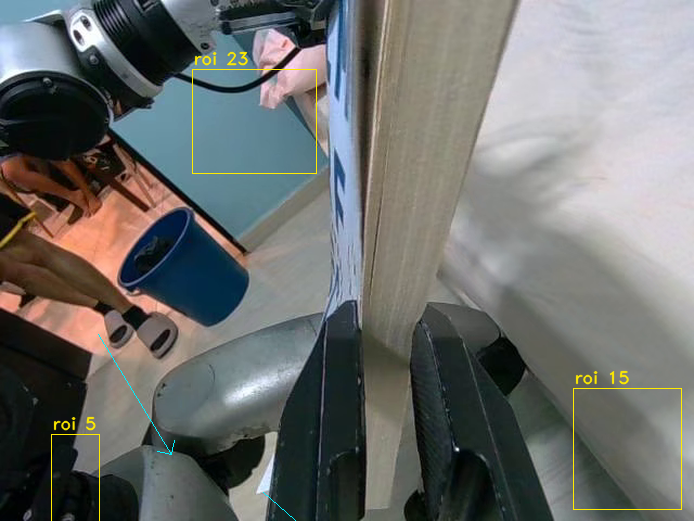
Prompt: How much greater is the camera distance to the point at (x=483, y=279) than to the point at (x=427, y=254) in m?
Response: 0.395 m

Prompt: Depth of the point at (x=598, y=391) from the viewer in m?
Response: 0.348 m

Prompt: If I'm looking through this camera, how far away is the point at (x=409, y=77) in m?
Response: 0.063 m

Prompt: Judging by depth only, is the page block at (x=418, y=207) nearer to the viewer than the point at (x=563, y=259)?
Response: yes

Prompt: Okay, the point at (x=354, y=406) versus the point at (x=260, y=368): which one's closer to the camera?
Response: the point at (x=354, y=406)

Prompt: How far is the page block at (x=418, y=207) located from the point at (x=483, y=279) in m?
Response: 0.425 m

